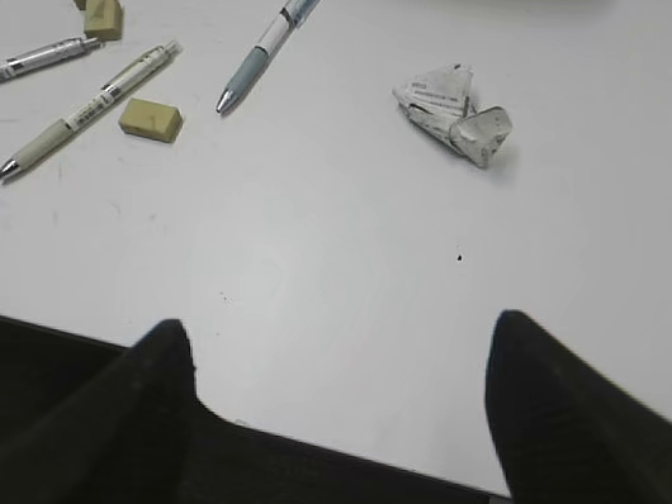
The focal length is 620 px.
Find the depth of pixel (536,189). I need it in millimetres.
368
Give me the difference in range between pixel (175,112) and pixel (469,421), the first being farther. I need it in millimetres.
77
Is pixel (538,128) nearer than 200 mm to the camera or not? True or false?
false
